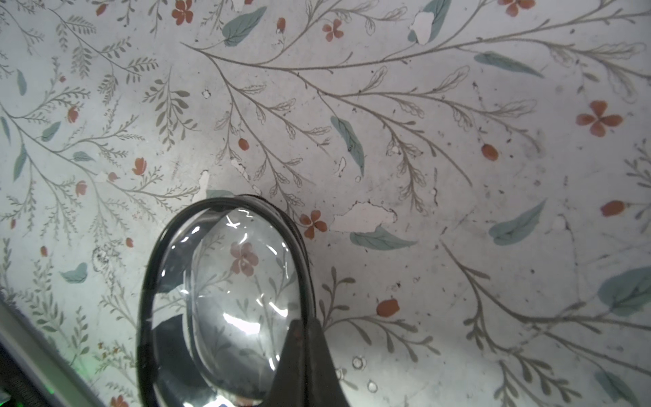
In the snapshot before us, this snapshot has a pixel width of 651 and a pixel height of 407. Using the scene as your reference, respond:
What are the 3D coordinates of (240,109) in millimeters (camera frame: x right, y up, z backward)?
(-43, 53, -140)

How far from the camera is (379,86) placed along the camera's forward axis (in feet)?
0.393

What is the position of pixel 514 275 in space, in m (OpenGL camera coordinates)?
(0.090, -0.030, -0.099)

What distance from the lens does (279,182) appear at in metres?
0.130

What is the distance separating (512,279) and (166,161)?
7.87 inches

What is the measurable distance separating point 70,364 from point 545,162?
0.308m

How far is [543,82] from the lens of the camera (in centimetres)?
10.1

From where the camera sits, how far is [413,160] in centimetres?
11.3

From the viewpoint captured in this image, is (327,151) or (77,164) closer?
(327,151)

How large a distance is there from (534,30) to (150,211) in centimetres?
22.9

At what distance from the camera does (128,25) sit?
170 millimetres

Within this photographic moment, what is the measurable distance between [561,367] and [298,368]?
0.113m

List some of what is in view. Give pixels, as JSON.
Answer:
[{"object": "clear round container", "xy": [242, 282]}]

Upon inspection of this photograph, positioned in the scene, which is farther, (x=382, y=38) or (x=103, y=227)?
(x=103, y=227)

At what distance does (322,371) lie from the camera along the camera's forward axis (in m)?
0.060

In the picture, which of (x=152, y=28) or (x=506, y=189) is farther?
(x=152, y=28)

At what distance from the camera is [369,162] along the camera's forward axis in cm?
11.8

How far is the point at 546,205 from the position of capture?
3.87 inches
